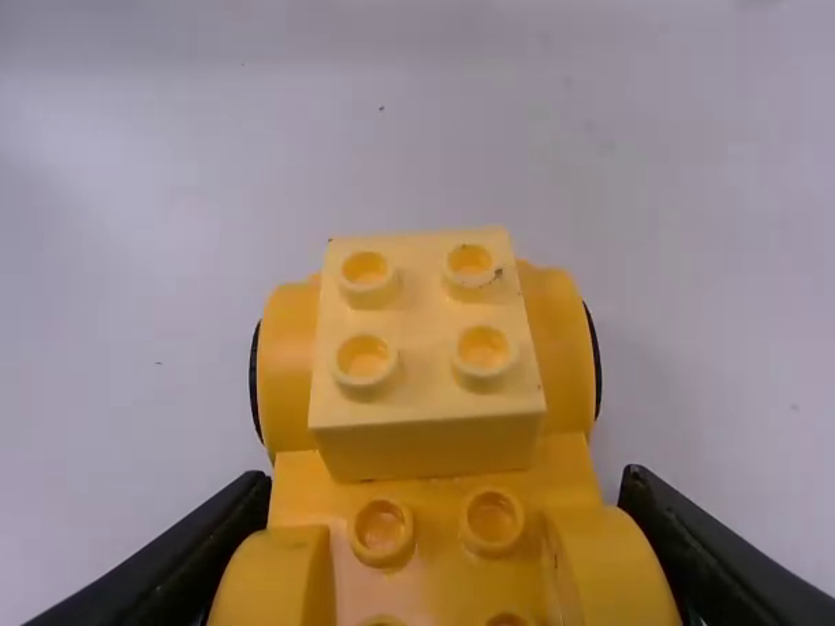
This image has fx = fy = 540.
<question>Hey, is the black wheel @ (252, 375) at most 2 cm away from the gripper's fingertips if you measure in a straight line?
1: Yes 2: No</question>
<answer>2: No</answer>
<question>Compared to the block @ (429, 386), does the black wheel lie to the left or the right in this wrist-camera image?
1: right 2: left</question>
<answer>2: left</answer>
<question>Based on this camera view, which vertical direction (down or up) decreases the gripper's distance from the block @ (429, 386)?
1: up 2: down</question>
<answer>1: up</answer>
